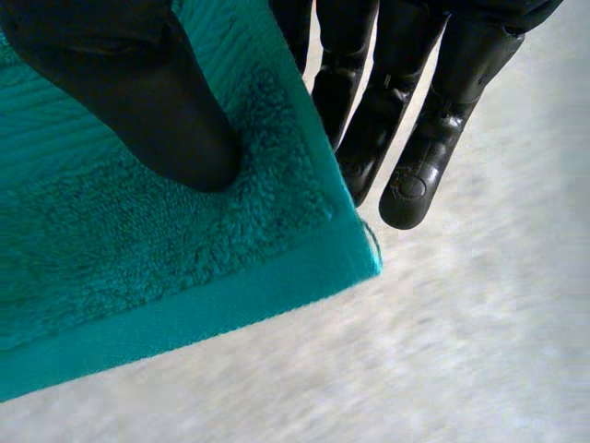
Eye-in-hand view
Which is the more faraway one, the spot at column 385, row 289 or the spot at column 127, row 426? From the camera's viewpoint, the farther of the spot at column 385, row 289 and the spot at column 127, row 426 is the spot at column 385, row 289.
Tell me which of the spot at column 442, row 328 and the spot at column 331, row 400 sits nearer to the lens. Out of the spot at column 442, row 328 and the spot at column 331, row 400, closest to the camera is the spot at column 331, row 400.
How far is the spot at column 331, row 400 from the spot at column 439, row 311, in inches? Measured in 3D, the distance from the spot at column 331, row 400 to the spot at column 439, row 311 is 10.8 inches.
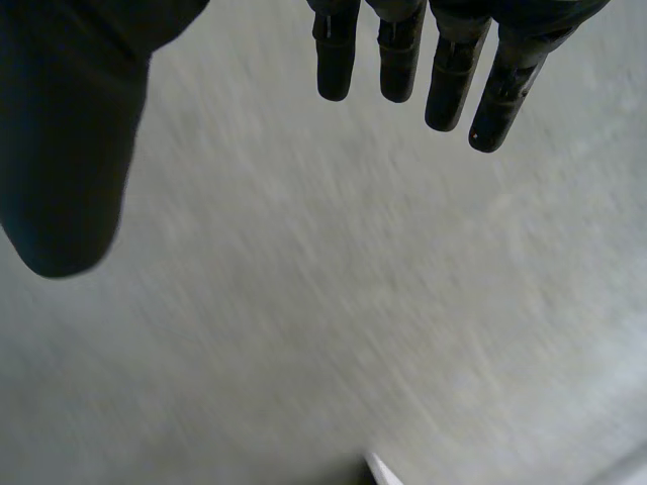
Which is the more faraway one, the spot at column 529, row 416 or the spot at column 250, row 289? From the camera's viewpoint, the farther of the spot at column 529, row 416 and the spot at column 250, row 289 is the spot at column 529, row 416.
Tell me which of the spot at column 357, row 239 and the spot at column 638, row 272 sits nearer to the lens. Out of the spot at column 357, row 239 and the spot at column 638, row 272, closest to the camera is the spot at column 357, row 239.
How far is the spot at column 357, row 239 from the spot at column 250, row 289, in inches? Measured in 3D, the distance from the spot at column 357, row 239 to the spot at column 250, row 289 is 8.9 inches.
